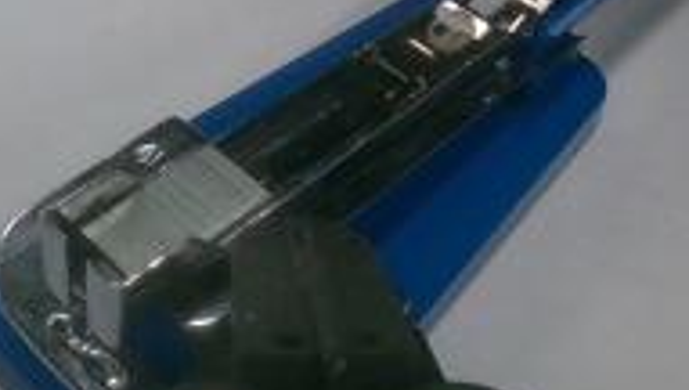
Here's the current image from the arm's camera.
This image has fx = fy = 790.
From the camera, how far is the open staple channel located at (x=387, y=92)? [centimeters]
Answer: 13.0 centimetres
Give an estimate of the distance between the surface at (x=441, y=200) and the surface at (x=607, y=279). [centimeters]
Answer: 3.7 centimetres
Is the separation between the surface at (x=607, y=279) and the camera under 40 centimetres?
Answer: yes
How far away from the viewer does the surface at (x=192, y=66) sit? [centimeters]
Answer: 17.0 centimetres
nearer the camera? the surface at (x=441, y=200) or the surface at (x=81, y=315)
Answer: the surface at (x=81, y=315)
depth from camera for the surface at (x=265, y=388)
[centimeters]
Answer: 7.4 centimetres
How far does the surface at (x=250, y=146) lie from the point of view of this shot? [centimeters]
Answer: 11.3 centimetres
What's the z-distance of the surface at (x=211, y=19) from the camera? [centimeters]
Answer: 18.1 centimetres
